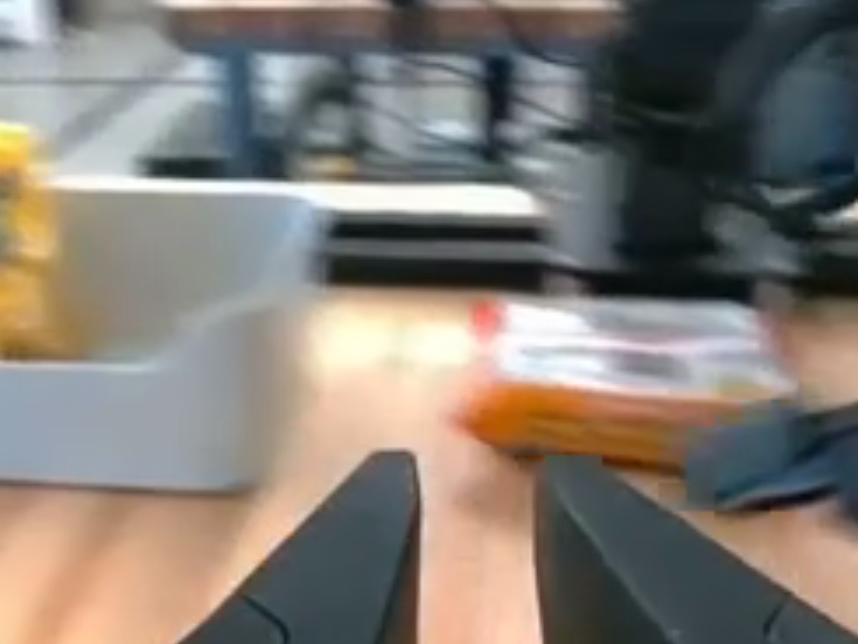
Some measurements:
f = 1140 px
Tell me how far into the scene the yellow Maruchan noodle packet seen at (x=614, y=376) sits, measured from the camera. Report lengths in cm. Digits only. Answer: 45.6
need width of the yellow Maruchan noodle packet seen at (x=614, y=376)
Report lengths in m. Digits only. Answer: 0.123
